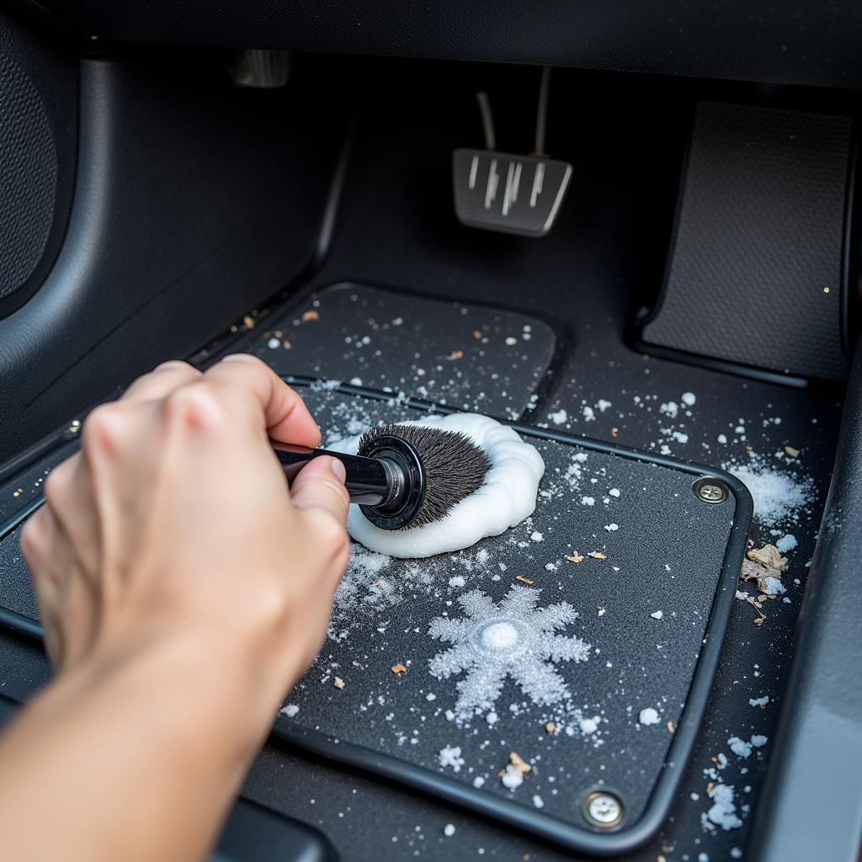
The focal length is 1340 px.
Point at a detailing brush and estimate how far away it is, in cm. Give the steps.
Location: (402, 473)
Edge pixels: (284, 466), (483, 475)
Span in the image = sqrt((483 - 284)^2 + (475 - 466)^2) = 199 px
True span ≈ 12.0 cm
Distance from the camera = focal length * true span / span in the image = 1340 * 12.0 / 199 = 80.8 cm
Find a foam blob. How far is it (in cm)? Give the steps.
Location: (471, 509)
Edge pixels: (363, 544), (539, 454)
Span in the image = sqrt((539 - 363)^2 + (544 - 454)^2) = 198 px
True span ≈ 12.1 cm
Distance from the camera = focal length * true span / span in the image = 1340 * 12.1 / 198 = 81.9 cm
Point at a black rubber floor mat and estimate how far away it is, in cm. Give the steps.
Location: (563, 625)
Edge pixels: (290, 740), (742, 550)
Span in the image = sqrt((742 - 290)^2 + (740 - 550)^2) = 490 px
True span ≈ 27.5 cm
Distance from the camera = focal length * true span / span in the image = 1340 * 27.5 / 490 = 75.2 cm
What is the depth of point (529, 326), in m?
1.108
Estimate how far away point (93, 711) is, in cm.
52.0
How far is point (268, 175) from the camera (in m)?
1.149
